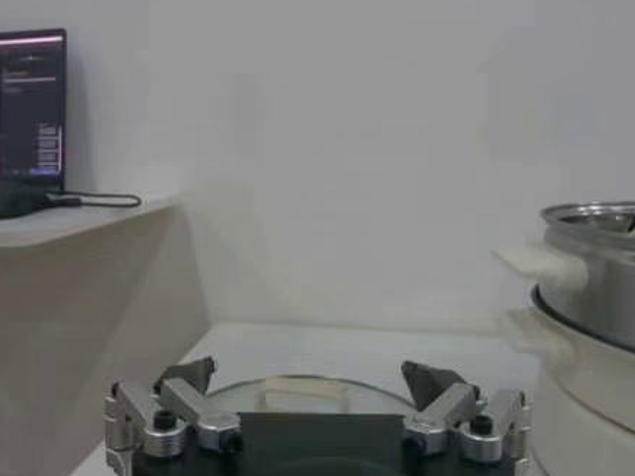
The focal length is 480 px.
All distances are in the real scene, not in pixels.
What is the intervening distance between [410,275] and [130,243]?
46.4cm

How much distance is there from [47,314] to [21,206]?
1.287 feet

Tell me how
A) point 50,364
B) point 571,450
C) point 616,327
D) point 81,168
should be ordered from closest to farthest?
point 616,327, point 571,450, point 81,168, point 50,364

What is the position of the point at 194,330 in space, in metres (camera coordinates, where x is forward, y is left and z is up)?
(0.802, 0.210, -0.157)

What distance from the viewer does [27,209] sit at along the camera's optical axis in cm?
54.3

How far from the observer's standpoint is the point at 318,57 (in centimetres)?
70.9

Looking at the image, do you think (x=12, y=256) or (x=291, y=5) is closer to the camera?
(x=291, y=5)

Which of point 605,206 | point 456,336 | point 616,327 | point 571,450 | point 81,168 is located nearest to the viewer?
point 616,327

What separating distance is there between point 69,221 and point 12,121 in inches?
14.14

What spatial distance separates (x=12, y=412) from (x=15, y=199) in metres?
0.598

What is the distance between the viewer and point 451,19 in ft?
2.217

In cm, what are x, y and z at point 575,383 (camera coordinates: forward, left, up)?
(36.1, -19.0, -10.7)

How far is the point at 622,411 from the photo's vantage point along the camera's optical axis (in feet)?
1.074

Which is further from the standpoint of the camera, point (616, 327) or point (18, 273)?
point (18, 273)

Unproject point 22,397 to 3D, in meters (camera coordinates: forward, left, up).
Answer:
(0.888, 0.574, -0.310)

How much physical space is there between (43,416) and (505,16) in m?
1.040

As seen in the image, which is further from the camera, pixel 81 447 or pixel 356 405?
pixel 81 447

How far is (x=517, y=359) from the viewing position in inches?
24.41

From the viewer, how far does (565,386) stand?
0.373 m

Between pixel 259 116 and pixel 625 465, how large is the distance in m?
0.606

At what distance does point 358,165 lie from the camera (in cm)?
72.1

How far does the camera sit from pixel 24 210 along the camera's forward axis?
1.759ft

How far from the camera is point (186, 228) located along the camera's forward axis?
2.556 ft
